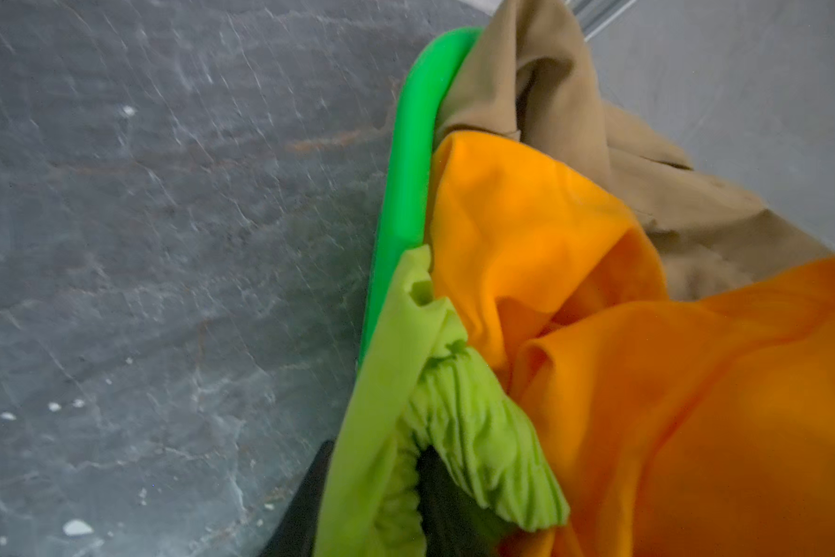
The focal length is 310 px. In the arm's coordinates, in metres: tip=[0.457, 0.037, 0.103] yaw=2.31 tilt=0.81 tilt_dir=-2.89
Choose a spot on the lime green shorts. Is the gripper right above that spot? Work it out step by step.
Lime green shorts: at (475, 423)
Where the gripper would land: (375, 456)
Error right in the picture ≈ 0.015 m
Error up in the picture ≈ 0.012 m
Picture right, in the arm's axes = (cos(yaw), sin(yaw)) = (cos(2.31), sin(2.31)) = (-0.674, 0.739)
Picture up, in the arm's axes = (-sin(yaw), cos(yaw)) = (-0.739, -0.674)
Move = error right × picture right + error up × picture up = 0.015 × (-0.674, 0.739) + 0.012 × (-0.739, -0.674) = (-0.019, 0.003) m
New position = tip + move = (0.457, 0.037) + (-0.019, 0.003) = (0.438, 0.040) m
Length of the move = √((-0.019)² + 0.003²) = 0.019 m
Lined up (within 0.02 m)? 0.019 < 0.02, so yes
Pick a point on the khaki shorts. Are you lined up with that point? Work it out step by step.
Khaki shorts: at (557, 83)
Where the gripper would land: (375, 456)
Error right in the picture ≈ 0.099 m
Error up in the picture ≈ 0.155 m
Picture right, in the arm's axes = (cos(yaw), sin(yaw)) = (cos(2.31), sin(2.31)) = (-0.674, 0.739)
Picture up, in the arm's axes = (-sin(yaw), cos(yaw)) = (-0.739, -0.674)
Move = error right × picture right + error up × picture up = 0.099 × (-0.674, 0.739) + 0.155 × (-0.739, -0.674) = (-0.181, -0.031) m
New position = tip + move = (0.457, 0.037) + (-0.181, -0.031) = (0.276, 0.006) m
Length of the move = √((-0.181)² + (-0.031)²) = 0.184 m
Lined up (within 0.02 m)? 0.184 ≥ 0.02, so no
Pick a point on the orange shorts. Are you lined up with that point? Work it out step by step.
Orange shorts: at (533, 228)
Where the gripper would land: (375, 456)
Error right in the picture ≈ 0.061 m
Error up in the picture ≈ 0.073 m
Picture right, in the arm's axes = (cos(yaw), sin(yaw)) = (cos(2.31), sin(2.31)) = (-0.674, 0.739)
Picture up, in the arm's axes = (-sin(yaw), cos(yaw)) = (-0.739, -0.674)
Move = error right × picture right + error up × picture up = 0.061 × (-0.674, 0.739) + 0.073 × (-0.739, -0.674) = (-0.095, -0.004) m
New position = tip + move = (0.457, 0.037) + (-0.095, -0.004) = (0.362, 0.033) m
Length of the move = √((-0.095)² + (-0.004)²) = 0.095 m
Lined up (within 0.02 m)? 0.095 ≥ 0.02, so no
